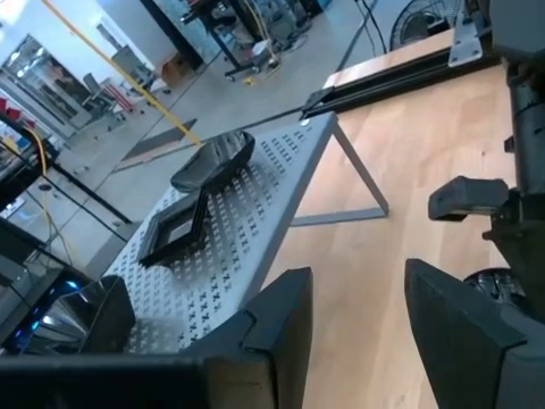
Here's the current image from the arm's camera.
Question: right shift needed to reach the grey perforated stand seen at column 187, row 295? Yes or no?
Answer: No.

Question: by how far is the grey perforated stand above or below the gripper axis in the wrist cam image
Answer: Down 10.0 cm.

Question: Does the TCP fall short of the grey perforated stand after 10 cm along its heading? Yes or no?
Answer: Yes.

